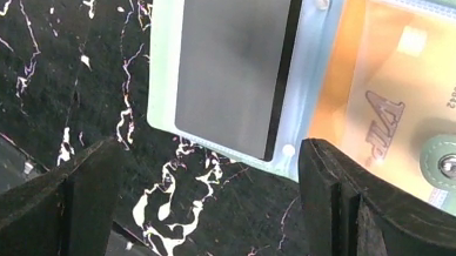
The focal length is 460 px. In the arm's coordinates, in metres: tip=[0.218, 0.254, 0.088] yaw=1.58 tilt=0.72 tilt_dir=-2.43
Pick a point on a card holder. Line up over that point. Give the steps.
Card holder: pixel (259, 62)
Spot straight below the gripper: (284, 88)
Offset right in the image ≈ -0.013 m
Offset up in the image ≈ 0.009 m
Image right, in the arm's axes = (cos(yaw), sin(yaw)) = (cos(1.58), sin(1.58)) = (-0.009, 1.000)
Image up, in the arm's axes = (-sin(yaw), cos(yaw)) = (-1.000, -0.009)
Move = offset right · image right + offset up · image up = -0.013 · (-0.009, 1.000) + 0.009 · (-1.000, -0.009) = (-0.009, -0.013) m
New position = tip + move = (0.218, 0.254) + (-0.009, -0.013) = (0.209, 0.241) m
Length of the move = √((-0.009)² + (-0.013)²) = 0.016 m
Lined up to begin with (within 0.02 m)? 0.016 < 0.02, so yes
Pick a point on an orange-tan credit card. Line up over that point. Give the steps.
Orange-tan credit card: pixel (410, 71)
Spot straight below the gripper: (284, 88)
Offset right in the image ≈ 0.050 m
Offset up in the image ≈ 0.016 m
Image right, in the arm's axes = (cos(yaw), sin(yaw)) = (cos(1.58), sin(1.58)) = (-0.009, 1.000)
Image up, in the arm's axes = (-sin(yaw), cos(yaw)) = (-1.000, -0.009)
Move = offset right · image right + offset up · image up = 0.050 · (-0.009, 1.000) + 0.016 · (-1.000, -0.009) = (-0.016, 0.050) m
New position = tip + move = (0.218, 0.254) + (-0.016, 0.050) = (0.202, 0.304) m
Length of the move = √((-0.016)² + 0.050²) = 0.052 m
Lined up to begin with (within 0.02 m)? 0.052 ≥ 0.02, so no
